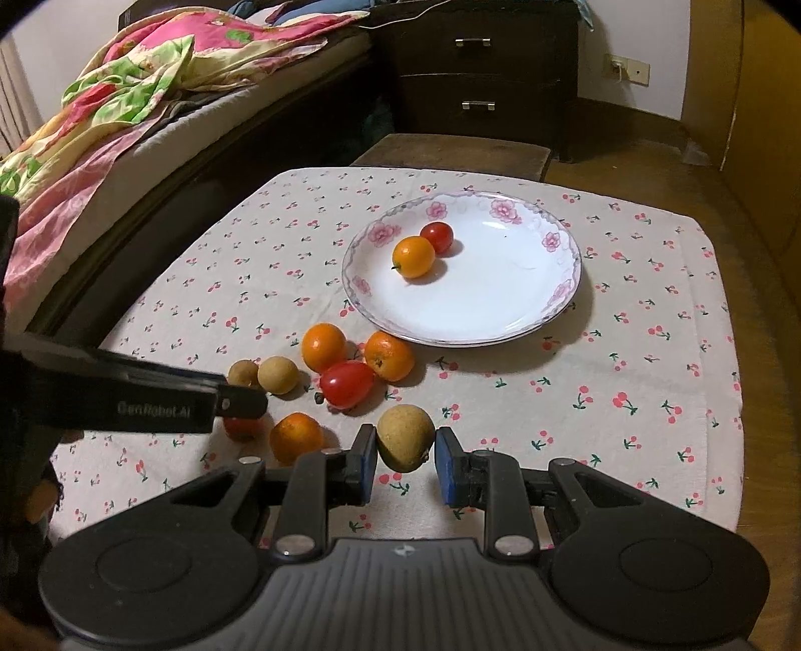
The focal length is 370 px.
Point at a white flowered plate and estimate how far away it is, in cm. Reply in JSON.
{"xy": [510, 272], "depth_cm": 29.4}
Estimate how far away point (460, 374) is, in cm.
24.8
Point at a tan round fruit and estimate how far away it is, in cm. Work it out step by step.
Position in the image: (404, 428)
Opposite edges: (405, 404), (405, 472)
Size in the image = 472 - 404 = 68 px
Real size: about 2.6 cm
Depth = focal length * real size / size in the image = 370 * 2.6 / 68 = 14.1 cm
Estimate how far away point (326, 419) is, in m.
0.24
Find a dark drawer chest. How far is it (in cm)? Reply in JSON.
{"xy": [488, 68], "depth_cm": 77.8}
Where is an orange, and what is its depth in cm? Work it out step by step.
Position in the image: (388, 355)
Opposite edges: (365, 346), (411, 369)
Size in the image = sqrt((411 - 365)^2 + (369 - 346)^2) = 51 px
Real size: about 3.5 cm
Depth = focal length * real size / size in the image = 370 * 3.5 / 51 = 25.4 cm
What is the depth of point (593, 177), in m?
0.88
